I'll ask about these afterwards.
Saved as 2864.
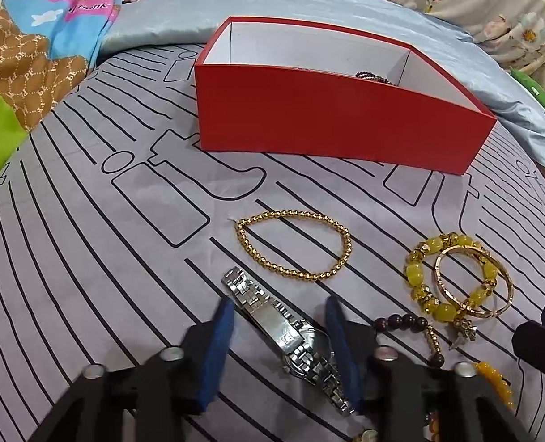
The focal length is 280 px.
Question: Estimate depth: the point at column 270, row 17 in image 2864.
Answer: Around 25.0 centimeters

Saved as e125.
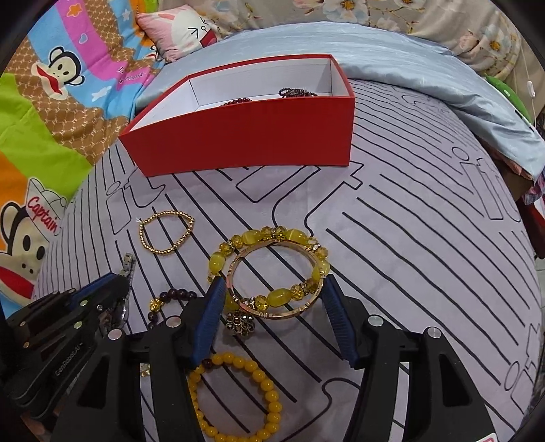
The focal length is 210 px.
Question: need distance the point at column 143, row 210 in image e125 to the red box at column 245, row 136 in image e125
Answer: Around 12.7 centimeters

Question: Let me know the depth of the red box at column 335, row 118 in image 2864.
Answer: Around 16.6 centimeters

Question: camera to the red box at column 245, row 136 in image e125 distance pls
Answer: Around 15.8 centimeters

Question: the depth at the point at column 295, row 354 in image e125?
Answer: Around 10.5 centimeters

